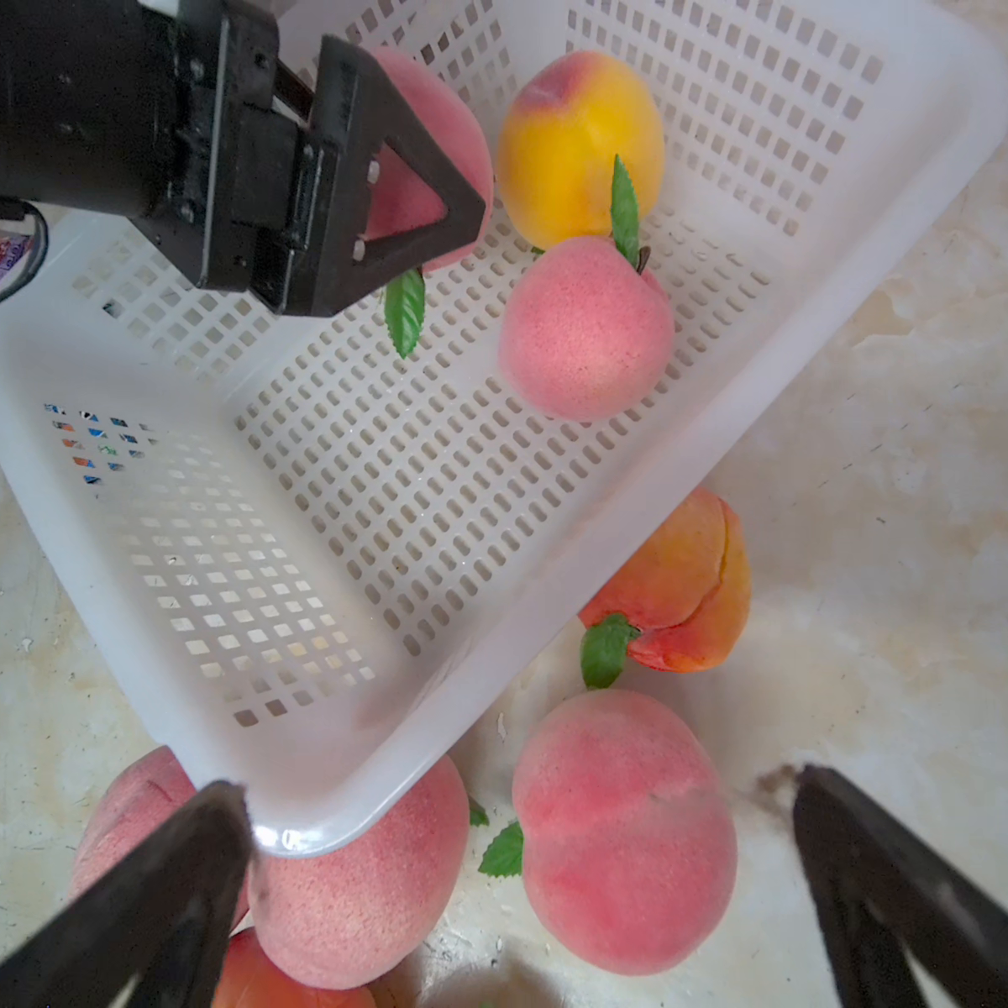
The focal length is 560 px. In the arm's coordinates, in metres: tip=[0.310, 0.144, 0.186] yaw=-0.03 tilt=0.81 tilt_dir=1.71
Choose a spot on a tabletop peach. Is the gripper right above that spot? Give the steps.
Tabletop peach: at (622, 830)
Where the gripper would land: (575, 753)
Gap right in the image ≈ 0.015 m
Gap up in the image ≈ -0.020 m
Image right, in the arm's axes = (cos(yaw), sin(yaw)) = (cos(-0.03), sin(-0.03)) = (1.000, -0.030)
Image up, in the arm's axes = (-sin(yaw), cos(yaw)) = (0.030, 1.000)
Move = gap right * image right + gap up * image up = 0.015 * (1.000, -0.030) + (-0.020) * (0.030, 1.000) = (0.014, -0.020) m
Goal = tip + move = (0.310, 0.144) + (0.014, -0.020) = (0.324, 0.124) m
Distance to move = sqrt(0.014^2 + (-0.020)^2) = 0.024 m
Lined up (within 0.02 m)? 0.024 >= 0.02, so no
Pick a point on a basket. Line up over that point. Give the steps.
Basket: at (20, 367)
Where the gripper would land: (575, 753)
Gap right in the image ≈ -0.227 m
Gap up in the image ≈ 0.136 m
Image right, in the arm's axes = (cos(yaw), sin(yaw)) = (cos(-0.03), sin(-0.03)) = (1.000, -0.030)
Image up, in the arm's axes = (-sin(yaw), cos(yaw)) = (0.030, 1.000)
Move = gap right * image right + gap up * image up = -0.227 * (1.000, -0.030) + 0.136 * (0.030, 1.000) = (-0.223, 0.143) m
Goal = tip + move = (0.310, 0.144) + (-0.223, 0.143) = (0.087, 0.287) m
Distance to move = sqrt((-0.223)^2 + 0.143^2) = 0.265 m
Lined up before moving (within 0.02 m)? 0.265 >= 0.02, so no
